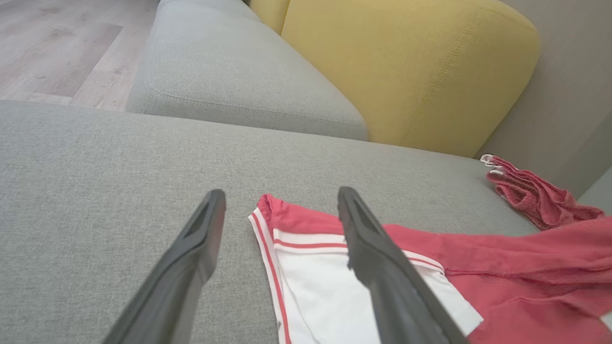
* **relative depth the pale wooden floor at (12, 37) wrt the point at (476, 47) (m):** 0.601
* **range the point at (28, 36) to the pale wooden floor at (12, 37) (m):** 0.074
* **distance from camera to the point at (28, 36) (m):** 1.292
* **depth order the point at (355, 88) vs the point at (395, 167) - farther:** point at (355, 88)
* **sensor-to-point at (591, 108) distance (m):** 0.661
* **depth at the point at (235, 280) (m):** 0.208
* **the point at (351, 216) observed depth (m):** 0.094
* **measured distance the point at (351, 216) to the point at (355, 88) (m):** 0.852
